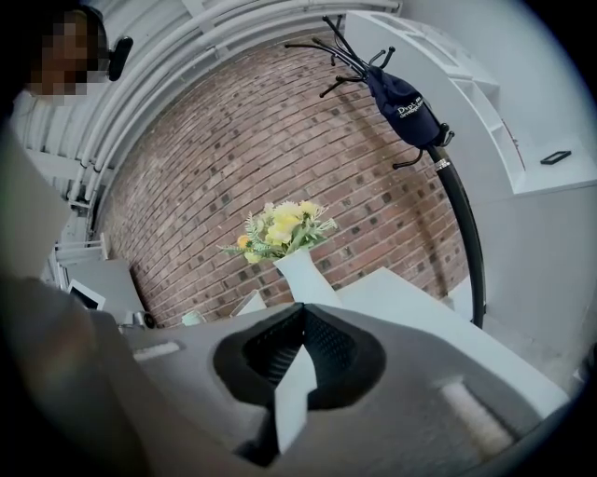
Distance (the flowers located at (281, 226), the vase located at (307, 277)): 11.3 centimeters.
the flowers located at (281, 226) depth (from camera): 27.3 centimeters.
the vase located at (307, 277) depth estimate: 27.6 centimeters.
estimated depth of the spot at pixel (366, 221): 56.3 centimeters.
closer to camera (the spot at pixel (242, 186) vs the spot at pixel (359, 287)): The spot at pixel (359, 287).
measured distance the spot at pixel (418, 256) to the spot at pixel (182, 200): 125.9 centimeters.
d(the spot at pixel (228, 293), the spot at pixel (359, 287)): 61.5 centimeters.
